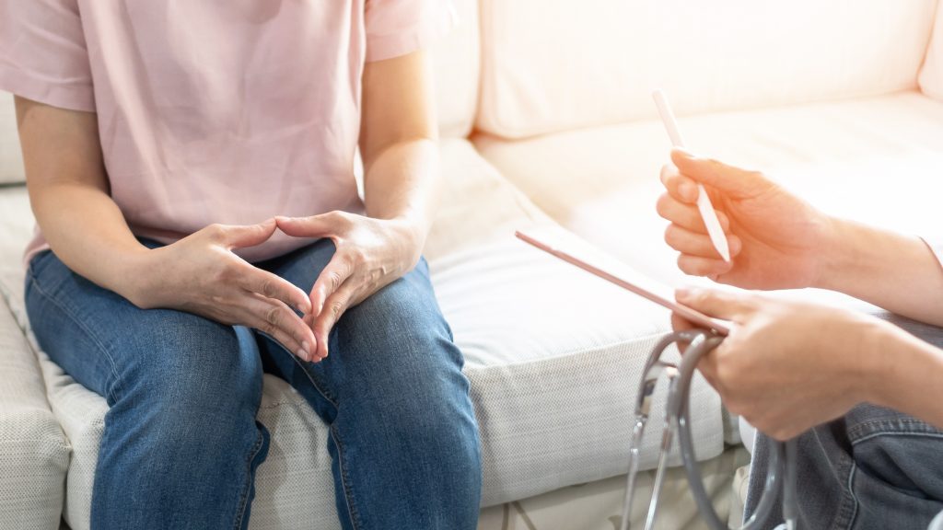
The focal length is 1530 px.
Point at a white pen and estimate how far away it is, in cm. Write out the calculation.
Location: (703, 192)
Edge pixels: (656, 90), (729, 260)
Span in the image = √((729 − 656)² + (260 − 90)²) = 185 px
Physical span ≈ 16.4 cm
Depth = focal length × physical span ÷ span in the image = 1530 × 16.4 ÷ 185 = 135.6 cm
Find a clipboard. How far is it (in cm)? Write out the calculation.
Location: (627, 285)
Edge pixels: (516, 232), (729, 332)
Span in the image = √((729 − 516)² + (332 − 232)²) = 235 px
Physical span ≈ 18.0 cm
Depth = focal length × physical span ÷ span in the image = 1530 × 18.0 ÷ 235 = 117.2 cm
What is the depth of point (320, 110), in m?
1.648
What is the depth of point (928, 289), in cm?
144.3
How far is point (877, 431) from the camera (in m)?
1.358
